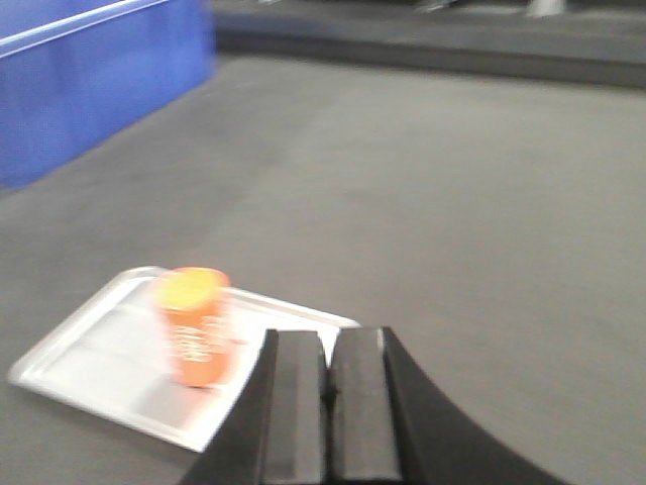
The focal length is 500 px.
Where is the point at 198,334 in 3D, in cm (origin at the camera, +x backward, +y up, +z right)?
(-34.9, -7.6, -8.8)

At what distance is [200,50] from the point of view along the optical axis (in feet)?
2.914

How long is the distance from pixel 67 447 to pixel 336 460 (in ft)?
1.108

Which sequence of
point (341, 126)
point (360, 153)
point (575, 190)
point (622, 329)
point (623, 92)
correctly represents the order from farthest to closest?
1. point (623, 92)
2. point (341, 126)
3. point (360, 153)
4. point (575, 190)
5. point (622, 329)

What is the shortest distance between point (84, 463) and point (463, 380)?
0.888ft

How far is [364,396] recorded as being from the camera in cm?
9.1

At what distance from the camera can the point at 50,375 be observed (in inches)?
15.36

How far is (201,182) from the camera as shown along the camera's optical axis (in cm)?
63.5

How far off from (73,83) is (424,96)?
52.9cm

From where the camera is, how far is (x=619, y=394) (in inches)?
14.29

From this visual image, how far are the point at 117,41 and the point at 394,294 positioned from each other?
1.796ft

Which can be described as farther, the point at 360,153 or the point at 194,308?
the point at 360,153

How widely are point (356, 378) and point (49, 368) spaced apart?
0.383 m

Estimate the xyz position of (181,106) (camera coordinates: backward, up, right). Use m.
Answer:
(-0.839, 0.201, -0.240)

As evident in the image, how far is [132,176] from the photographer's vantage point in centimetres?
65.3

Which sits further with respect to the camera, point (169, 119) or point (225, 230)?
point (169, 119)

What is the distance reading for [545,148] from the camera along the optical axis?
670mm

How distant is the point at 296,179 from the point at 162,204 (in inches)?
6.51

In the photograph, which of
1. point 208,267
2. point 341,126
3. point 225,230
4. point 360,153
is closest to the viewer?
point 208,267

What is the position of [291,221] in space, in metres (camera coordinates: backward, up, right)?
(-0.556, 0.005, -0.037)

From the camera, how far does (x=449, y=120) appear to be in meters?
0.758

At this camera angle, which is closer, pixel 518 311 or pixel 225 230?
pixel 518 311

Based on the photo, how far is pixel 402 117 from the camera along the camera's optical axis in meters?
0.772
